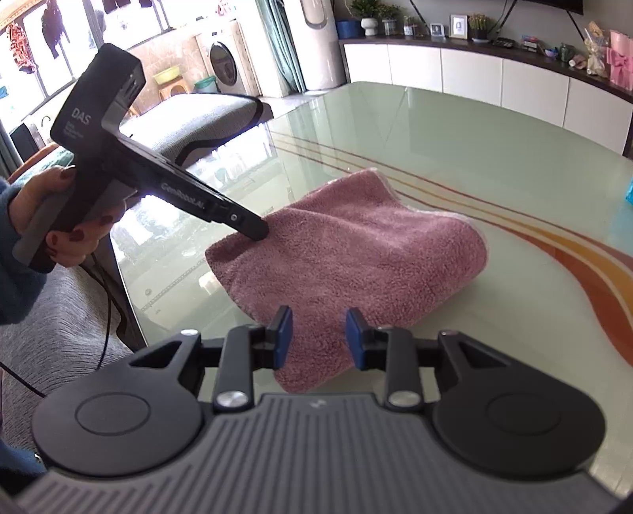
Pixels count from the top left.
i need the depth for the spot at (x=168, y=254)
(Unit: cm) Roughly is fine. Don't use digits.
thirty-three centimetres
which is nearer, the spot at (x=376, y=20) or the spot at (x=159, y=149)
the spot at (x=159, y=149)
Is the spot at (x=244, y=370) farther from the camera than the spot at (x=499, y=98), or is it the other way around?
the spot at (x=499, y=98)
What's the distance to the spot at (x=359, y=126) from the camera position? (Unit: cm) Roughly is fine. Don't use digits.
forty-six centimetres
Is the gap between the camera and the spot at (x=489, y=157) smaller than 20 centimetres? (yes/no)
no
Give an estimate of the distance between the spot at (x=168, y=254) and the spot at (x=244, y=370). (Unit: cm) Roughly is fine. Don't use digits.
thirty-one centimetres
